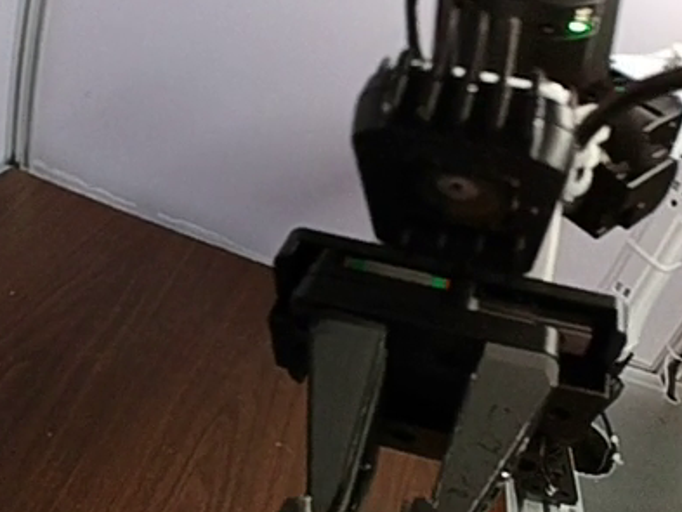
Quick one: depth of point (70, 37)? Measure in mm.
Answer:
691
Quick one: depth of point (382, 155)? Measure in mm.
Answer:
96
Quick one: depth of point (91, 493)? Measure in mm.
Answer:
399
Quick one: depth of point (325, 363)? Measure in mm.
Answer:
142
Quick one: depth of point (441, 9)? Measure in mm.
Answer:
172
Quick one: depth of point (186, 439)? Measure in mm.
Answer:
477
